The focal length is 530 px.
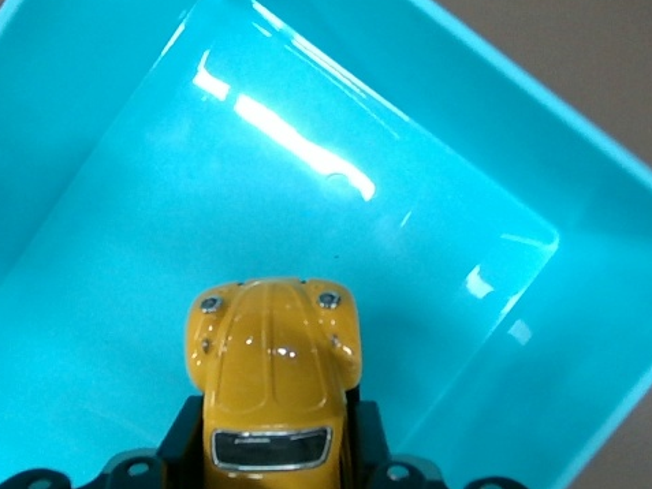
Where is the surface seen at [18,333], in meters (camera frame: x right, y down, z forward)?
(-0.162, 0.047, 0.274)

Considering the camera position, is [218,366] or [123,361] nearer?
[218,366]

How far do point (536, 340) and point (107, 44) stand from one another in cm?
23.5

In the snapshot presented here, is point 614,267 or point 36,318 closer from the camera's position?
point 614,267

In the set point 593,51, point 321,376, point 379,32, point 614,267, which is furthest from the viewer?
point 593,51

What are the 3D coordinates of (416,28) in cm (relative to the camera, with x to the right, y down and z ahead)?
(3.1, -7.4, 18.2)

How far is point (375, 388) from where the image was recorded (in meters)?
0.281

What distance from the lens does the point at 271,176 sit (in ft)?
0.892

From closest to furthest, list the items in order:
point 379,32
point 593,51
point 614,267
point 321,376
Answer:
point 321,376 → point 379,32 → point 614,267 → point 593,51

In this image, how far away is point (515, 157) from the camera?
227 millimetres

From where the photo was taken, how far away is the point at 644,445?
0.949ft

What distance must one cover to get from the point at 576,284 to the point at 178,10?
0.231 metres

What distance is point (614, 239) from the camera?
23.1 cm

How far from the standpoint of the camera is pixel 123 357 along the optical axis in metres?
0.277

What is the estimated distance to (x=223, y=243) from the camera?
0.899 feet

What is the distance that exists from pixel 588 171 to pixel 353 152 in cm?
11.5

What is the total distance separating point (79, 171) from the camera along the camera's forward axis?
0.880 feet

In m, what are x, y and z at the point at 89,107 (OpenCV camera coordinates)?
(-0.110, -0.064, 0.244)

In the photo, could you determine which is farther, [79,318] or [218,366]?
[79,318]

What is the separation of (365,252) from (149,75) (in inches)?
5.59

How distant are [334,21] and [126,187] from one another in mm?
133

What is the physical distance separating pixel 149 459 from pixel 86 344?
17.7 cm

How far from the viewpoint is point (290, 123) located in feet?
0.886
